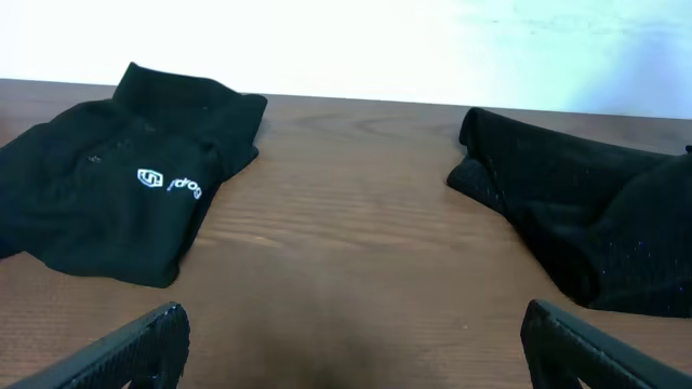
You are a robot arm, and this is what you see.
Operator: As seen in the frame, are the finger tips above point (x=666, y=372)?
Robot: yes
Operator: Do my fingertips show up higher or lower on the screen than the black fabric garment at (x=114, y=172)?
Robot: lower
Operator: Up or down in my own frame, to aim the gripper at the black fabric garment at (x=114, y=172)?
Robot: down
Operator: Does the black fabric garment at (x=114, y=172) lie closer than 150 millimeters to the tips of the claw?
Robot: no
